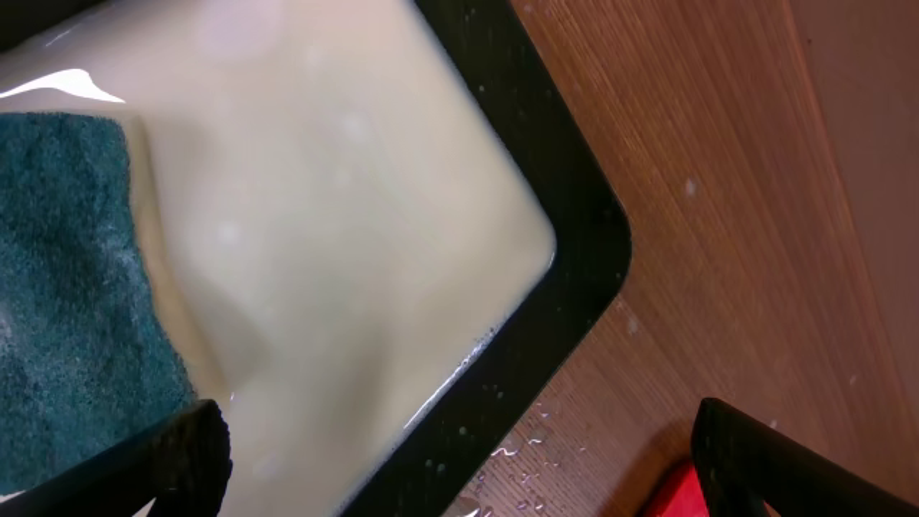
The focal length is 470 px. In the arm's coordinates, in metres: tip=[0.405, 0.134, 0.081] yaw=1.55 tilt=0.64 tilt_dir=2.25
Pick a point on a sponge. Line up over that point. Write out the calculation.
Sponge: pixel (94, 378)
Going straight down, the gripper lands at: (339, 337)
Error right in the image: about -0.071 m
Error up in the image: about 0.000 m
Image right, in the arm's axes = (cos(yaw), sin(yaw)) = (cos(1.55), sin(1.55)) = (0.021, 1.000)
Image up, in the arm's axes = (-sin(yaw), cos(yaw)) = (-1.000, 0.021)
Move = error right * image right + error up * image up = -0.071 * (0.021, 1.000) + 0.000 * (-1.000, 0.021) = (-0.001, -0.071) m
New position = tip + move = (0.405, 0.134) + (-0.001, -0.071) = (0.404, 0.063) m
Length of the move = sqrt((-0.001)^2 + (-0.071)^2) = 0.071 m
Already lined up (within 0.02 m)? 0.071 >= 0.02, so no
